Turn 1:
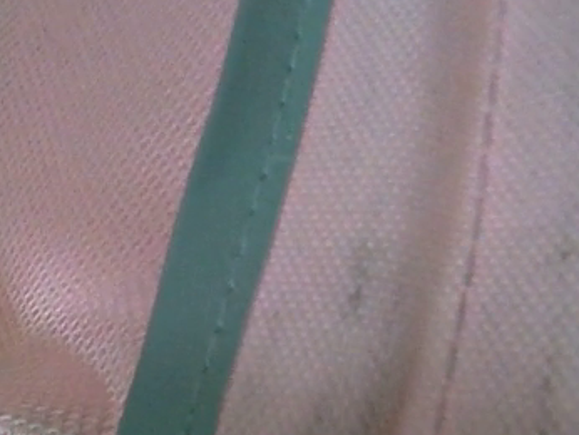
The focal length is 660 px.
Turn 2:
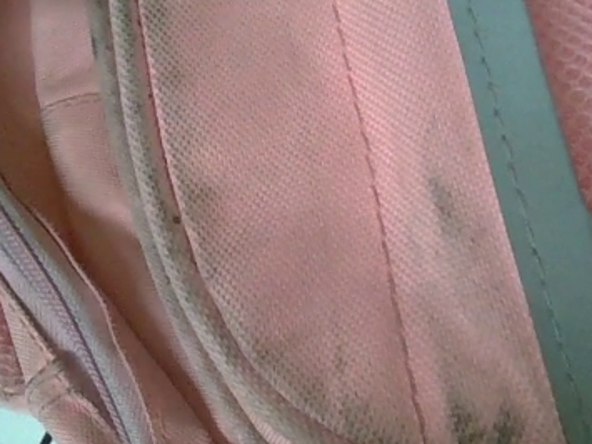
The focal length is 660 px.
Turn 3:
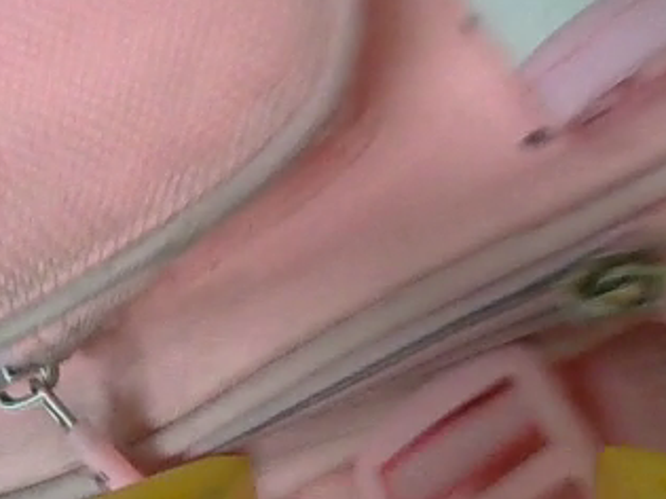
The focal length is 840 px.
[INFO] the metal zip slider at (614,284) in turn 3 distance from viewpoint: 108 millimetres
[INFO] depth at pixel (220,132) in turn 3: 122 millimetres
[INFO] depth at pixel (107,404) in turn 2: 132 millimetres
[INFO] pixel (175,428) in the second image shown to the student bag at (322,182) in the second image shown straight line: 63 millimetres
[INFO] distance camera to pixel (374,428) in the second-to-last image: 83 millimetres
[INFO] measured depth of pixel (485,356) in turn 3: 116 millimetres
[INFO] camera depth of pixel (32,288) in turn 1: 103 millimetres
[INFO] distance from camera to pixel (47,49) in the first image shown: 128 millimetres
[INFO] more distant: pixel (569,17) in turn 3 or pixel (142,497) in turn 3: pixel (569,17) in turn 3
